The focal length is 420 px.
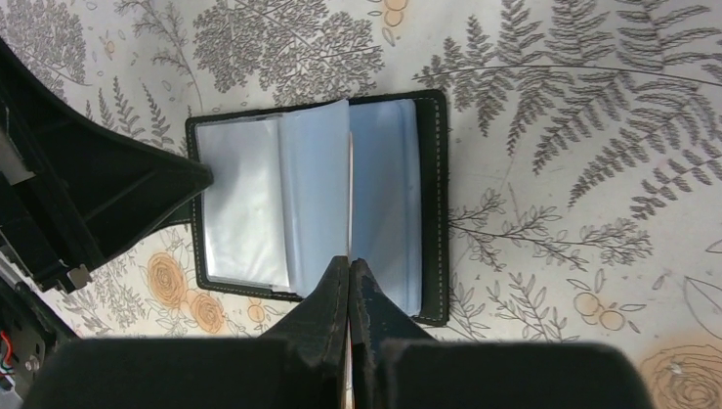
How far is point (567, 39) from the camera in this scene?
158 mm

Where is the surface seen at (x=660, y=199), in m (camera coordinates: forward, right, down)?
(0.151, 0.107, -0.002)

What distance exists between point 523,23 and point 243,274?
185 mm

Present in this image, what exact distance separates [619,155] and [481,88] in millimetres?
57

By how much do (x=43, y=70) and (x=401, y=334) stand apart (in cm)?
36.5

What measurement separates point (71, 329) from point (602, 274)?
1.321 feet

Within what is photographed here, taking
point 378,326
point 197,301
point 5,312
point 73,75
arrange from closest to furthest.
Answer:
point 378,326
point 197,301
point 73,75
point 5,312

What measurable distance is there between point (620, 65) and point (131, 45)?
27.0cm

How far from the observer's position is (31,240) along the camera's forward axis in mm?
150

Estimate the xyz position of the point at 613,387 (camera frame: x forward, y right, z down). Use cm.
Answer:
(3.2, 1.9, 1.4)

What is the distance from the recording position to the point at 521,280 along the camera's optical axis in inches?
6.98

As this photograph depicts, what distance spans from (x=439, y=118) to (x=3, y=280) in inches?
17.87

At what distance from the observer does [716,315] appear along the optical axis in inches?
5.84

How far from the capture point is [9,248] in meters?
0.156

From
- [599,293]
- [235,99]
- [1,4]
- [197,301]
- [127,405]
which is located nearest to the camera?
[127,405]

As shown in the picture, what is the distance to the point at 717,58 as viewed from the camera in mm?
140

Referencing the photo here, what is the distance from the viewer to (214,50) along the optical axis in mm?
236

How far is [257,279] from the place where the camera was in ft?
0.770

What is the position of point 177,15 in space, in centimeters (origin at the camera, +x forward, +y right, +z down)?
(24.5, -10.7, -11.0)

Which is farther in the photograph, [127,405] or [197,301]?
[197,301]

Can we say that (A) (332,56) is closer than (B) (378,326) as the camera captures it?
No

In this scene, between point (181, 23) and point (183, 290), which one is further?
point (183, 290)

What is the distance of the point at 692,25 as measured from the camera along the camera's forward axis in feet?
0.464
